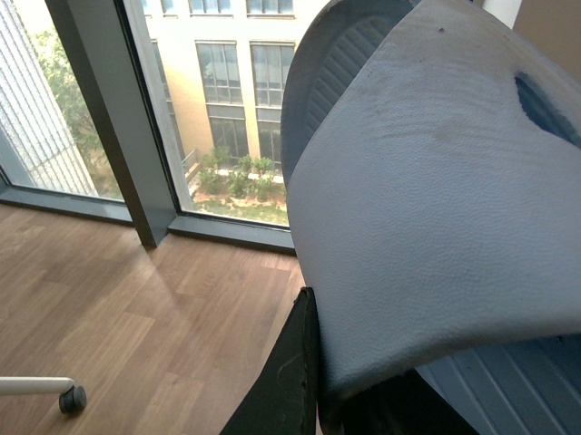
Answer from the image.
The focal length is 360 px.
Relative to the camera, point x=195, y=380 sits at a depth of 82.0cm.
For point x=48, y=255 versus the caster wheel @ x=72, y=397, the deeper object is point x=48, y=255.
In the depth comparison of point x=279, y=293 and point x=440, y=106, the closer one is point x=440, y=106.
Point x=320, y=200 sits 9.6cm from the camera.
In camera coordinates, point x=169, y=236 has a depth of 124.4cm.
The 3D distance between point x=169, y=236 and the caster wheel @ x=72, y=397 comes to 57.9cm.
